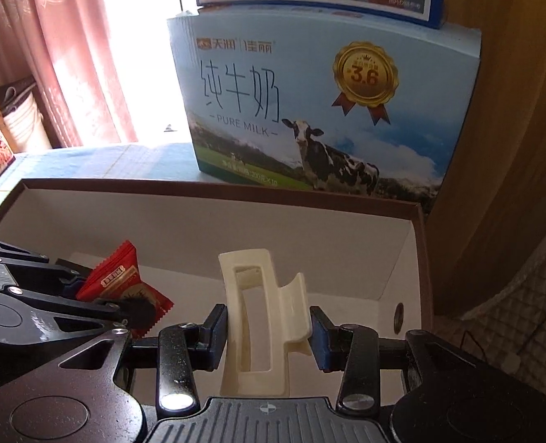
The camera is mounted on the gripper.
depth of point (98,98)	126.6 centimetres
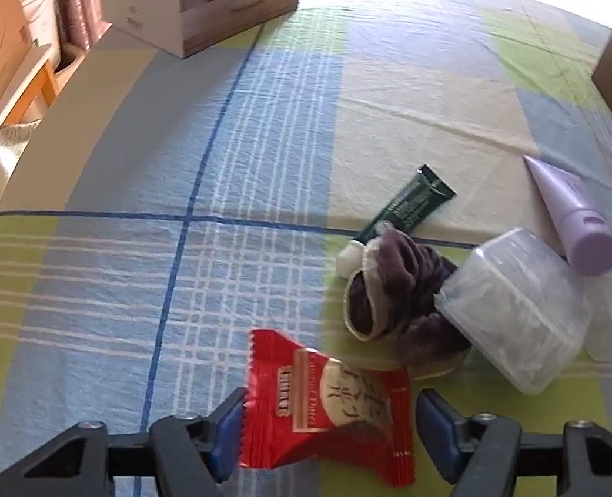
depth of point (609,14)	129.7 centimetres
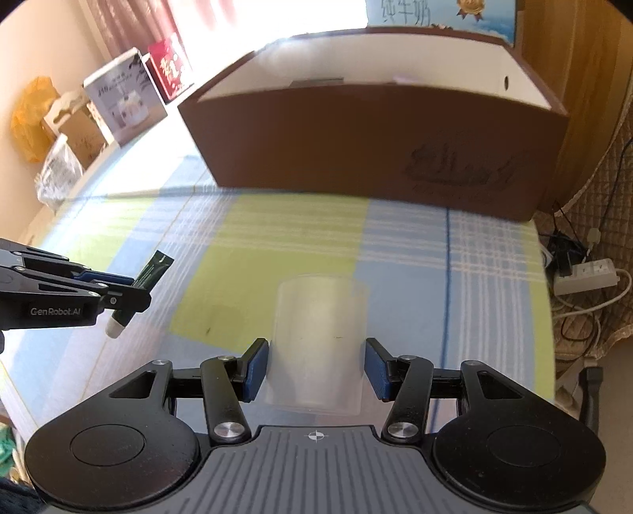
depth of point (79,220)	39.6 centimetres
